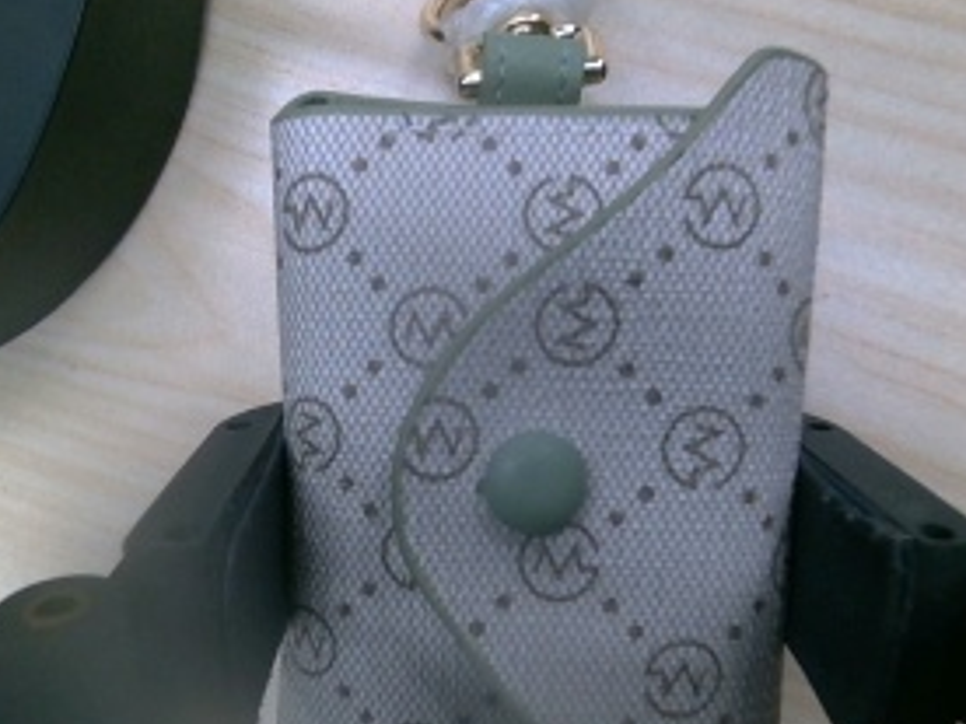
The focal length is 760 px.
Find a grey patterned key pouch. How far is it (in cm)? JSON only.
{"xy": [551, 445], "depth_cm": 7.7}
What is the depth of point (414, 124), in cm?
7.5
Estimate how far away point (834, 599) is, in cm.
7.6
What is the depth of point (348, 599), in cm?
8.3
